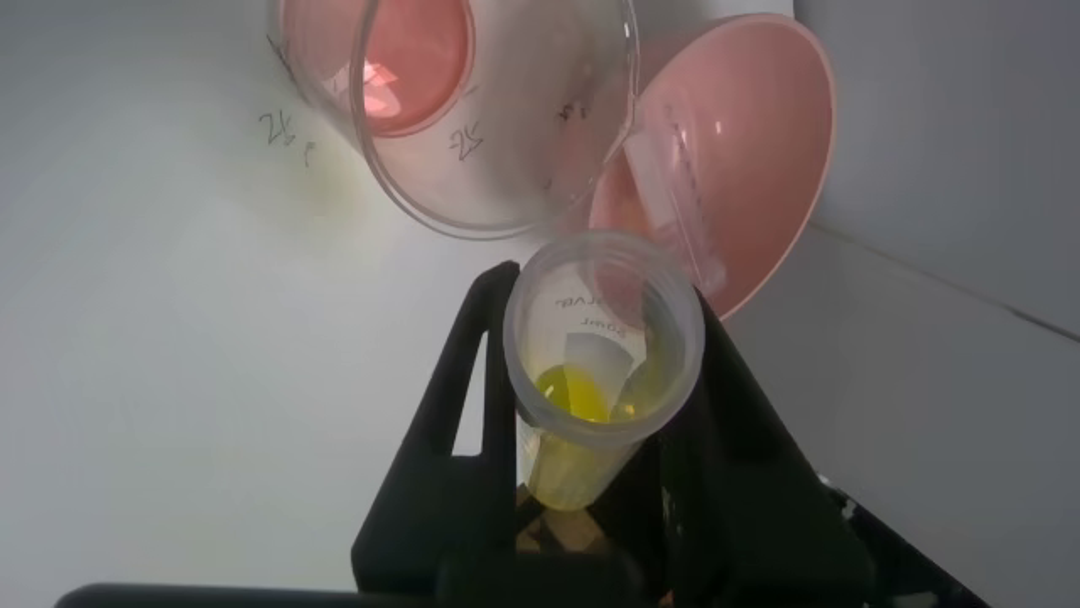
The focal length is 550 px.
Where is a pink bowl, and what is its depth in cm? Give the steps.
Pixel: (736, 98)
Opposite edges: (670, 188), (832, 124)
Span in pixels = √((832 − 670)² + (188 − 124)²) = 174 px
Actual span ≈ 8.2 cm
Depth = focal length × actual span ÷ span in pixels = 550 × 8.2 ÷ 174 = 25.9 cm
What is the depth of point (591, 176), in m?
0.208
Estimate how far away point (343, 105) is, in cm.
21.3
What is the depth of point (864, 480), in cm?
61.4
